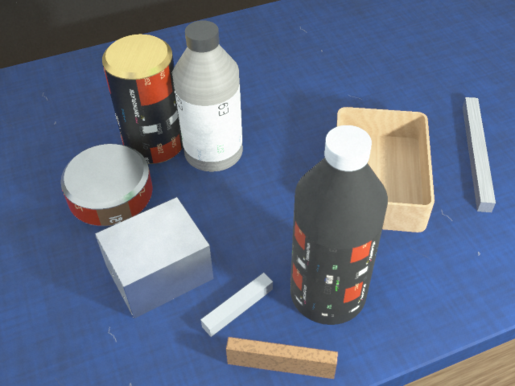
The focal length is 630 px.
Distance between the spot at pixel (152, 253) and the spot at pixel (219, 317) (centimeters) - 7.8 centimeters
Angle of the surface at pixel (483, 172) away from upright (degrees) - 90 deg
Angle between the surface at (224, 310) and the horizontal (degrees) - 0 deg
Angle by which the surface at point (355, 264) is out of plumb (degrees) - 0 deg
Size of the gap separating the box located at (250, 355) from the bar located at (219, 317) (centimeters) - 2.2 centimeters
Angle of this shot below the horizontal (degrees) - 50 deg
